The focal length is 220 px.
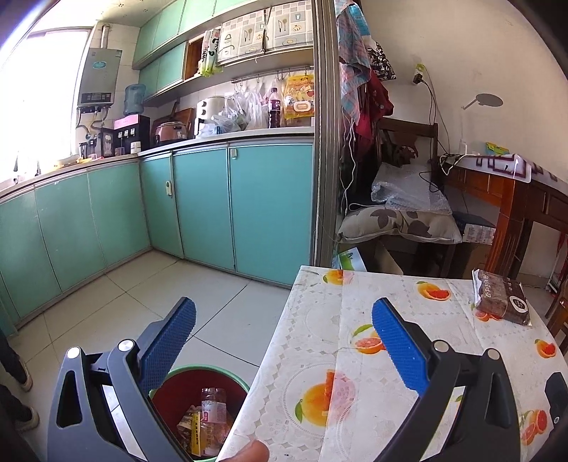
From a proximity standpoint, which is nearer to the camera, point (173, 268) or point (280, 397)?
point (280, 397)

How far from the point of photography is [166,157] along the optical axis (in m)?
1.110

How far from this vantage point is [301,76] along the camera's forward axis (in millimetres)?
1112

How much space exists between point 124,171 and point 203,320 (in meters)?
1.146

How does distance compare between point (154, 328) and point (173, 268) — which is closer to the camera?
point (154, 328)

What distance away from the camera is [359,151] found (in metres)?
0.939

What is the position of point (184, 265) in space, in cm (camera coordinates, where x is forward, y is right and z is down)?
(131.4, -65.1, 17.2)

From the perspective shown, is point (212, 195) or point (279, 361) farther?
point (212, 195)

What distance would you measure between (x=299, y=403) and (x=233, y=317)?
0.792 metres

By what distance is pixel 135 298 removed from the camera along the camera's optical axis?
95.4 cm

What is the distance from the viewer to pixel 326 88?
0.499m

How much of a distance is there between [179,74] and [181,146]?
81.7 centimetres

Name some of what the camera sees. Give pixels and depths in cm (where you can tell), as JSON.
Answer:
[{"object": "trash bin", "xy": [233, 377], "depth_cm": 37.6}, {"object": "clear plastic bottle", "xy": [213, 409]}, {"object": "table", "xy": [359, 284], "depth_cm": 36.3}, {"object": "dark wrapped packet", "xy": [502, 302]}]

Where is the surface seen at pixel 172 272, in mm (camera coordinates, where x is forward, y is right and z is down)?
(1230, -700, 205)

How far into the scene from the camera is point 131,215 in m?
1.288

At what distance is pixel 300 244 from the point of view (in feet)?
3.180

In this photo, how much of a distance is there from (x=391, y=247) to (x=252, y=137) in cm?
103.9

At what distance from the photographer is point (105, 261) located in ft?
3.673
